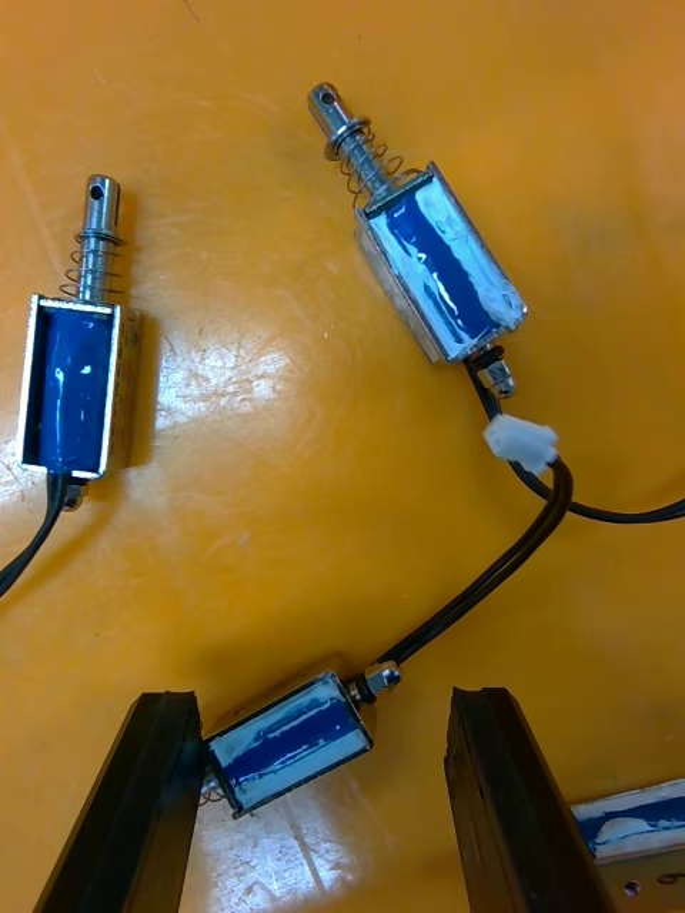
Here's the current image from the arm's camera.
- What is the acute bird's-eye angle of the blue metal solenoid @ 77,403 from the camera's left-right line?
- Approx. 83 degrees.
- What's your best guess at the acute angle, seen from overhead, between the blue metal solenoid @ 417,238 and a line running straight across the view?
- Approx. 62 degrees.
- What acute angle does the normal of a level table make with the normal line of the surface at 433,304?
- Approx. 10 degrees.
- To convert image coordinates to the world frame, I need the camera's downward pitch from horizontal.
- Approx. 81 degrees.
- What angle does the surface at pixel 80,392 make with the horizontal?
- Approx. 3 degrees.
